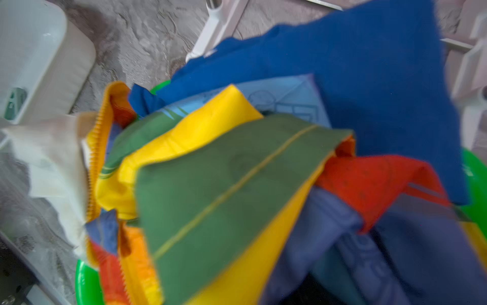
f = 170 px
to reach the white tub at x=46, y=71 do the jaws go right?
no
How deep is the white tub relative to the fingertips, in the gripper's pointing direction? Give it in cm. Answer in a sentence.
Projected onto the approach axis, the distance from the fingertips to the white tub comes to 22 centimetres.
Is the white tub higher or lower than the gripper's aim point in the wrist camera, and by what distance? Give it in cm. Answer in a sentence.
On the wrist cam picture, the white tub is away from where the fingers aim, vertically, by 7 centimetres up.
